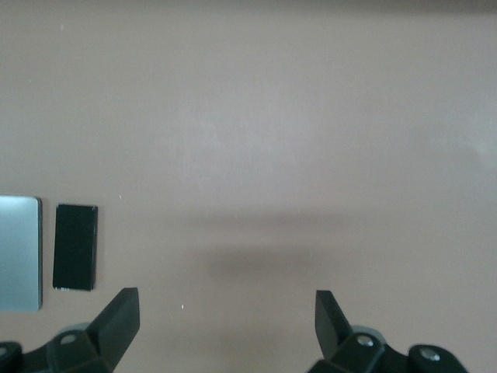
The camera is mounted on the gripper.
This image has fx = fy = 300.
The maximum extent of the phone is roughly 0.155 metres.
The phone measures 0.075 metres across.
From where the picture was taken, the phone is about 0.543 metres away.
